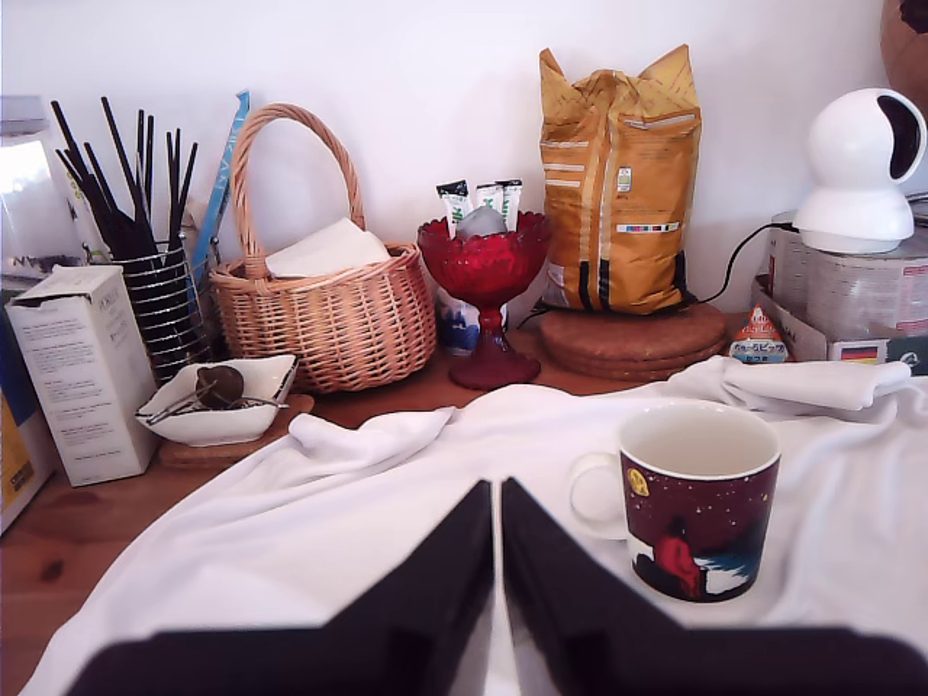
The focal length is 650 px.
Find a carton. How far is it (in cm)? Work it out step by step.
Location: (83, 369)
Endpoints: (35, 389), (147, 356)
Apparent size = sqrt((147 - 35)^2 + (389 - 356)^2) = 117 px
Actual size ≈ 9.2 cm
Depth = focal length * actual size / apparent size = 650 * 9.2 / 117 = 51.1 cm
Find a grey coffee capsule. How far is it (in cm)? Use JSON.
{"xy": [479, 222], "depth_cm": 60.0}
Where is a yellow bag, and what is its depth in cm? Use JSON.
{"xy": [619, 181], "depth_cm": 61.6}
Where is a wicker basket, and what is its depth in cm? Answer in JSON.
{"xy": [325, 311], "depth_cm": 57.2}
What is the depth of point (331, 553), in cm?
40.0
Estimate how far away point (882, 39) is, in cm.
59.4
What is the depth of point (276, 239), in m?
0.749
